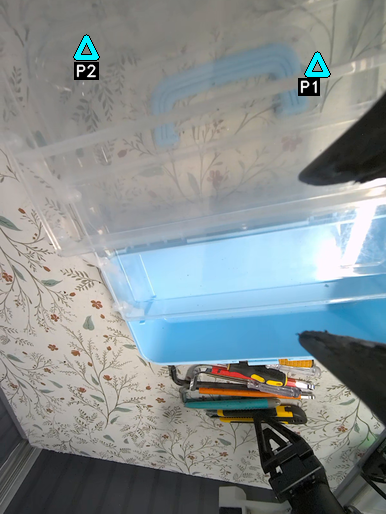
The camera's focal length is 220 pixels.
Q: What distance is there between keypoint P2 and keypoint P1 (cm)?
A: 19.3
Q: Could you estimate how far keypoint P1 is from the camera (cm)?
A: 18.8
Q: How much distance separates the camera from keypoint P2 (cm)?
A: 19.8
